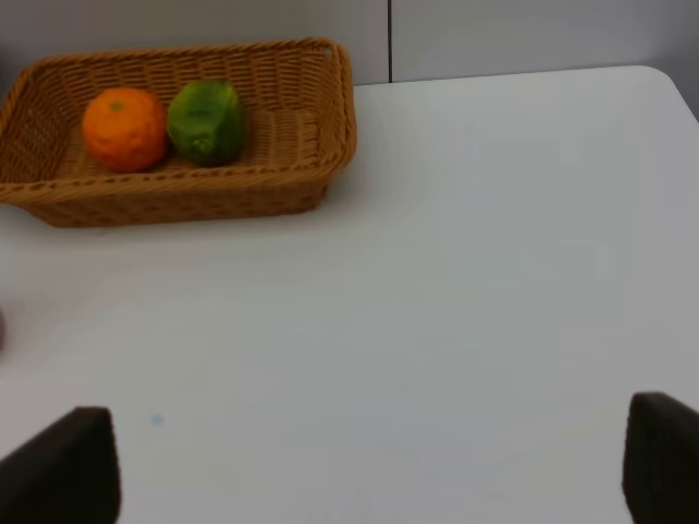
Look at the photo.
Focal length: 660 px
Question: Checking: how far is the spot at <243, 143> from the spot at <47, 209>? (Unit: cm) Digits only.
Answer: 16.6

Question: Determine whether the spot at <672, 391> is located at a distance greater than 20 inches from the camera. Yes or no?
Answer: no

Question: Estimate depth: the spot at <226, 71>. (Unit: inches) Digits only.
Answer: 23.7

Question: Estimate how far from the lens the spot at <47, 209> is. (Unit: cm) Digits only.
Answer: 50.7

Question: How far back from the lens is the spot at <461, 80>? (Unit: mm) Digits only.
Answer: 654

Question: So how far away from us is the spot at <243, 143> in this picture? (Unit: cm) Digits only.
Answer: 57.3

